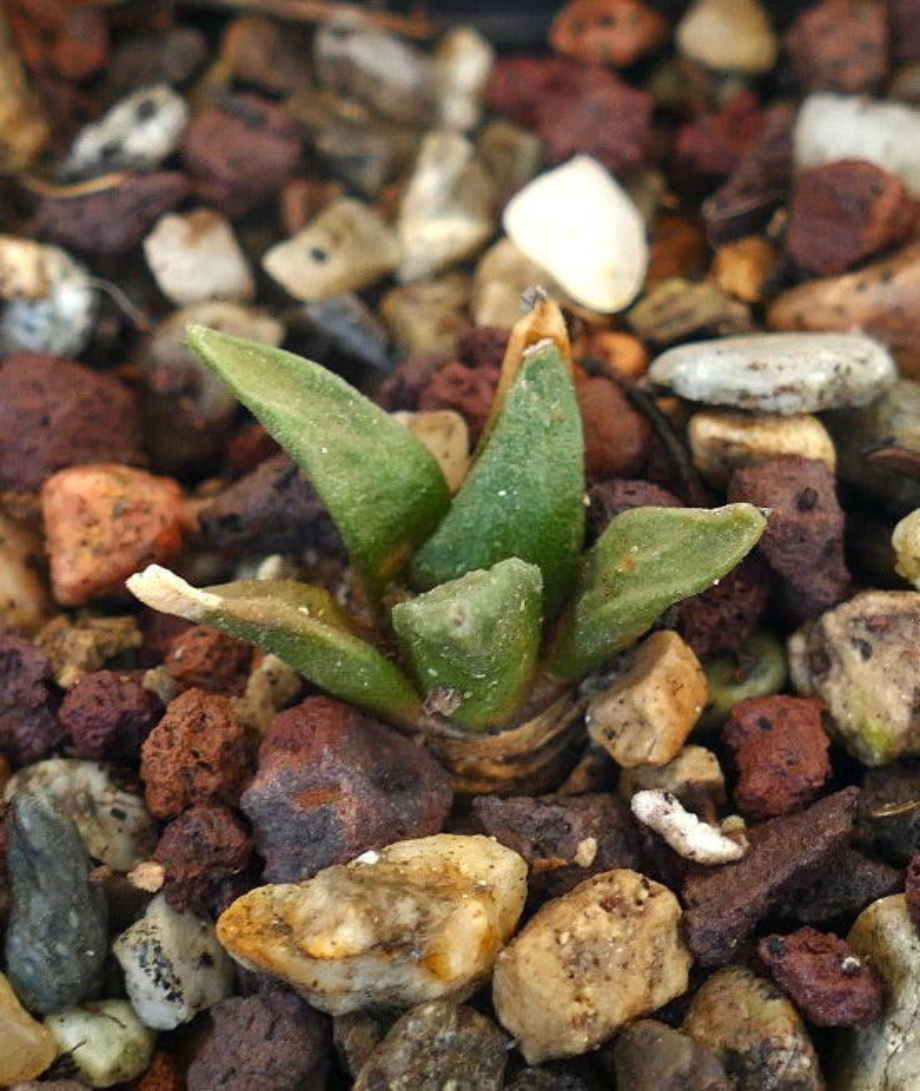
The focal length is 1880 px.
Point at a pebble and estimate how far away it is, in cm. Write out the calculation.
Location: (384, 924)
Endpoints: (231, 951), (525, 894)
Size in pixels = sqrt((525 - 231)**2 + (951 - 894)**2) = 299 px
True size ~ 1.3 cm
Depth = focal length * true size / size in pixels = 1880 * 1.3 / 299 = 8.2 cm
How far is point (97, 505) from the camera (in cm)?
9.5
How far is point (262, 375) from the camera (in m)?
0.084
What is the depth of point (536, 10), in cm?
12.2
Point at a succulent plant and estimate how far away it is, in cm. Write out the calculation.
Location: (460, 555)
Endpoints: (129, 580), (660, 615)
Size in pixels = sqrt((660 - 129)**2 + (615 - 580)**2) = 532 px
True size ~ 2.4 cm
Depth = focal length * true size / size in pixels = 1880 * 2.4 / 532 = 8.5 cm
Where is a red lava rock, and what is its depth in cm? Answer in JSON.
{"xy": [338, 789], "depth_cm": 8.4}
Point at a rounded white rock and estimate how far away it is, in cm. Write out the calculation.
Location: (778, 373)
Endpoints: (648, 373), (895, 370)
Size in pixels = sqrt((895 - 648)**2 + (373 - 370)**2) = 247 px
True size ~ 1.2 cm
Depth = focal length * true size / size in pixels = 1880 * 1.2 / 247 = 9.1 cm
